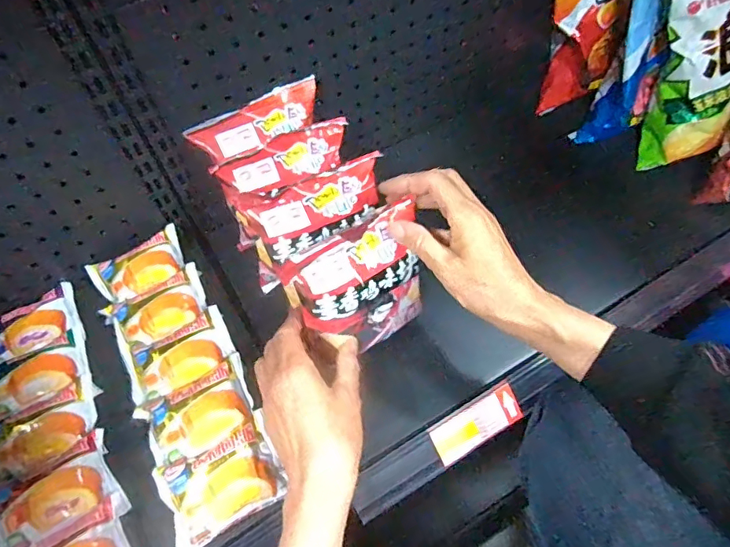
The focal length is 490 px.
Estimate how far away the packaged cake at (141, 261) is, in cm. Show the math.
Edges: (97, 290), (181, 249)
Physical span: about 10.3 cm
Apparent span = sqrt((181 - 97)^2 + (290 - 249)^2) = 93 px
Distance = focal length * physical span / apparent span = 490 * 10.3 / 93 = 54.3 cm
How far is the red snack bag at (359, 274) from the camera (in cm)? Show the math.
Edges: (280, 281), (415, 206)
Physical span: about 13.4 cm
Apparent span = sqrt((415 - 280)^2 + (281 - 206)^2) = 154 px
Distance = focal length * physical span / apparent span = 490 * 13.4 / 154 = 42.6 cm
